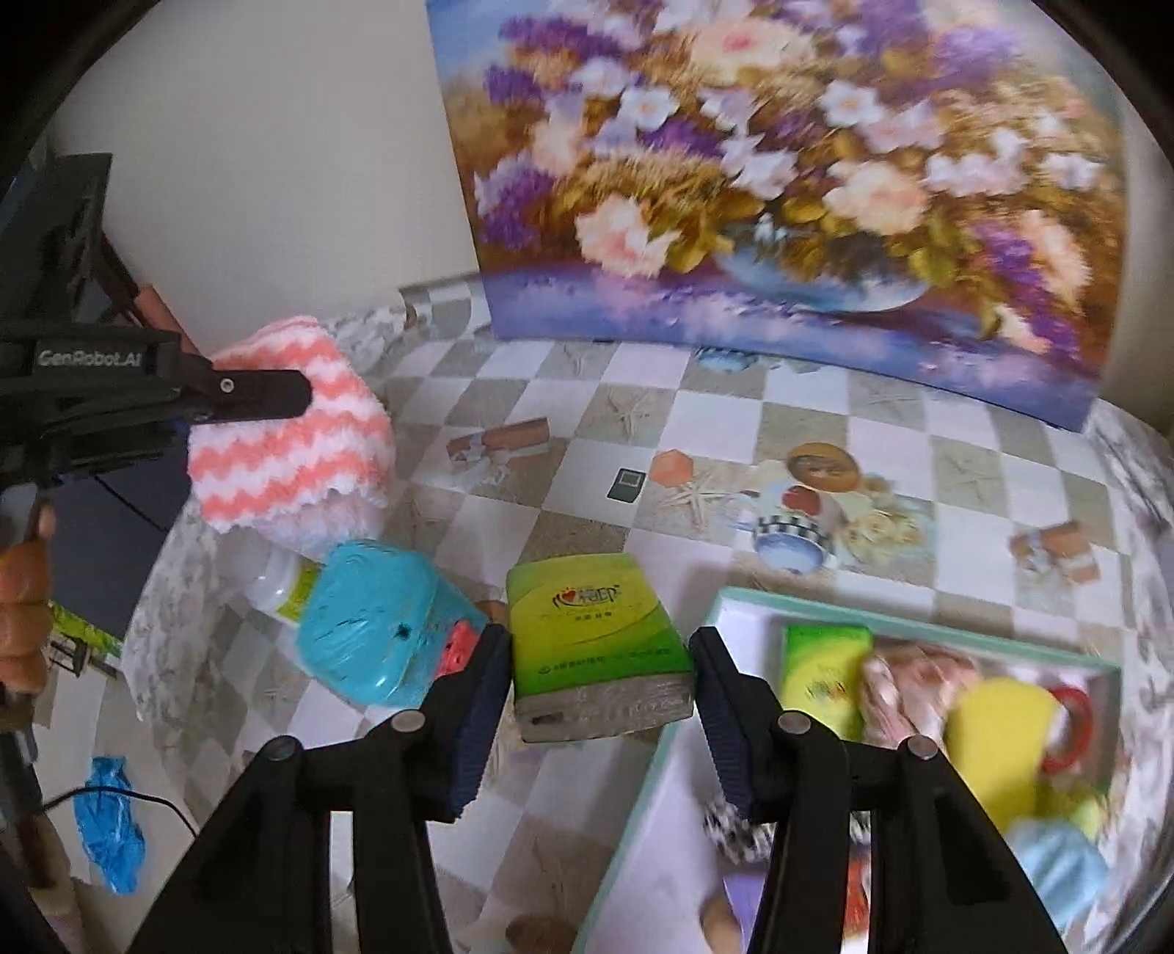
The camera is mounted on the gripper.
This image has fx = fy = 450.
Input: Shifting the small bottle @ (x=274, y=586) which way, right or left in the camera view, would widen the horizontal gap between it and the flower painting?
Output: Left.
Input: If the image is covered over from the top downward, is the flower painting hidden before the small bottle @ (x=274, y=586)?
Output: Yes.
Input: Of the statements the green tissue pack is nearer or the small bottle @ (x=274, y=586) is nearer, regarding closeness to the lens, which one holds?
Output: The green tissue pack is nearer.
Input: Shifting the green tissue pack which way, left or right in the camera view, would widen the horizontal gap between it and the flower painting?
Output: Left.
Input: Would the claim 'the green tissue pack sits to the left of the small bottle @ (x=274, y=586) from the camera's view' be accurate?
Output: No.
